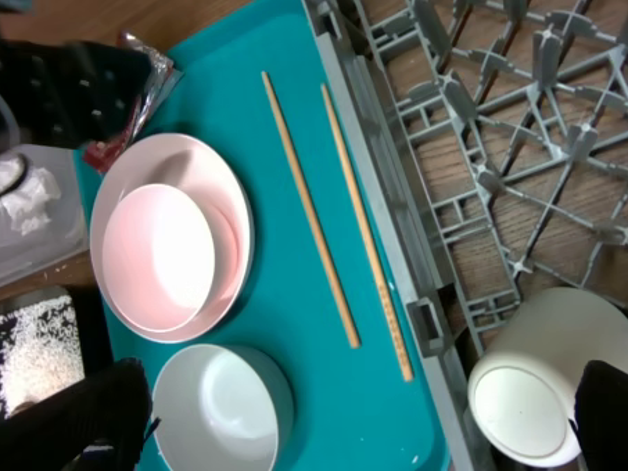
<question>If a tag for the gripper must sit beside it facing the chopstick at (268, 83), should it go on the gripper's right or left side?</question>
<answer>left</answer>
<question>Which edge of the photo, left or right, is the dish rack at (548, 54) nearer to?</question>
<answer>right</answer>
